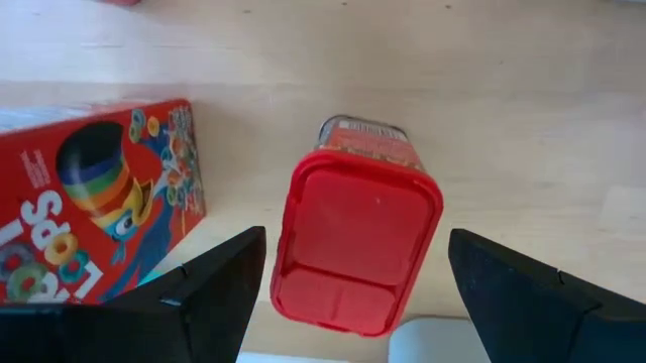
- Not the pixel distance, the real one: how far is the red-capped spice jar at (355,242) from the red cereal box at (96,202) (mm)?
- about 94 millimeters
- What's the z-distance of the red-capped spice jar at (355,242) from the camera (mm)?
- about 104 millimeters
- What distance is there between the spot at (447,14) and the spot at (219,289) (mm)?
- about 149 millimeters
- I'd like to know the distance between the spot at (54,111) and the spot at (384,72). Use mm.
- about 139 millimeters
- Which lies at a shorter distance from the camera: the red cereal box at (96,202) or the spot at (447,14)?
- the red cereal box at (96,202)
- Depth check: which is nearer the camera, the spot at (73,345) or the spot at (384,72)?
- the spot at (73,345)
